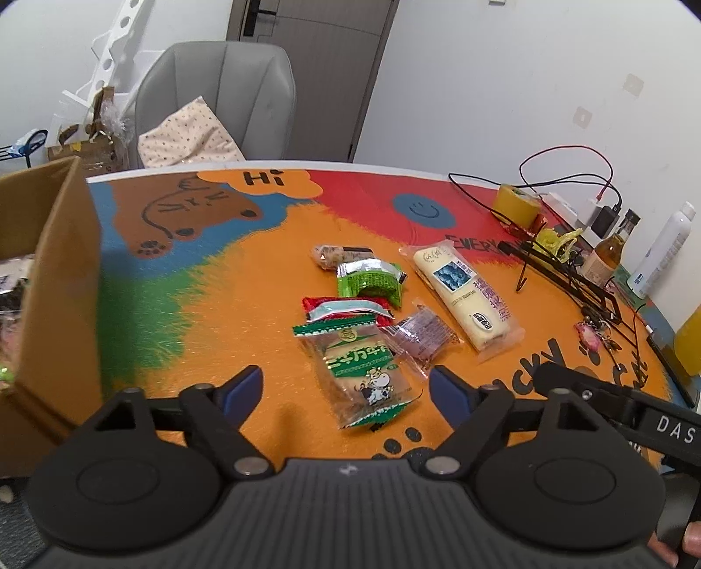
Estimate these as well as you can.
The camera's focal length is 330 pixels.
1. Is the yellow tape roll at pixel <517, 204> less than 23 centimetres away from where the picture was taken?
no
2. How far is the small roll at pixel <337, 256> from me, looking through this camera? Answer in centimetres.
29
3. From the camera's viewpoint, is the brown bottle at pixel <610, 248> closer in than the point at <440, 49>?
yes
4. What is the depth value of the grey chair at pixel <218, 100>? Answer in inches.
31
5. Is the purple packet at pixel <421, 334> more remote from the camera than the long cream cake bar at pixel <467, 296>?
no
